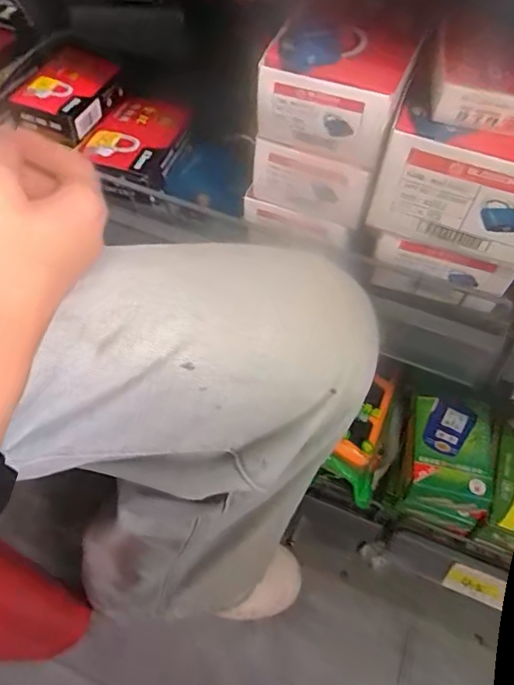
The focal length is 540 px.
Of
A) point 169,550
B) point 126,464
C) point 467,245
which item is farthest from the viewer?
point 169,550

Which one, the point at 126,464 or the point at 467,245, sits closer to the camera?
the point at 467,245

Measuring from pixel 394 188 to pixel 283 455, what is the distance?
160 millimetres

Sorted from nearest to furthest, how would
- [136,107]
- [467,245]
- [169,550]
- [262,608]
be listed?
[467,245] < [136,107] < [169,550] < [262,608]

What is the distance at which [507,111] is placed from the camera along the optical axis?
0.855ft

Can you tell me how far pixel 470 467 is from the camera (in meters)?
0.48

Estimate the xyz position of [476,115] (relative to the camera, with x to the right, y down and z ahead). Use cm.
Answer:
(10.9, -11.3, 26.6)

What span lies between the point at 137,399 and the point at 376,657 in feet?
1.66

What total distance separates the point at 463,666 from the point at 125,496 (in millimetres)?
476

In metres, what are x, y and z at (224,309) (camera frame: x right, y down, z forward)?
(-0.017, -0.017, 0.271)

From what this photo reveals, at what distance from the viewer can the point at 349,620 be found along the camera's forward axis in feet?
2.14

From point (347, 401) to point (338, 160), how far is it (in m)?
0.14

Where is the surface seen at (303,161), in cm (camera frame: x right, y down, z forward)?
(2.7, -10.5, 31.1)

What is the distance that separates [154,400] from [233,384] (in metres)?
0.04

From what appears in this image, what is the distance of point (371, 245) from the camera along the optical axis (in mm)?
338

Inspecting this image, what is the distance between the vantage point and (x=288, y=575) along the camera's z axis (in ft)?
2.10

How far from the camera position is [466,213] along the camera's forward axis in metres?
0.29

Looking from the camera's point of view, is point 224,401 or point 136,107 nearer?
point 224,401

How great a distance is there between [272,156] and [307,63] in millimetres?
57

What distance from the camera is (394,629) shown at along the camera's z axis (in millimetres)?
643

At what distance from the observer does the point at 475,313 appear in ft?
1.20

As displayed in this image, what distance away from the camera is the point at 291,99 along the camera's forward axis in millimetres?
281

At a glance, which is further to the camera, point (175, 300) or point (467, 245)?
point (467, 245)
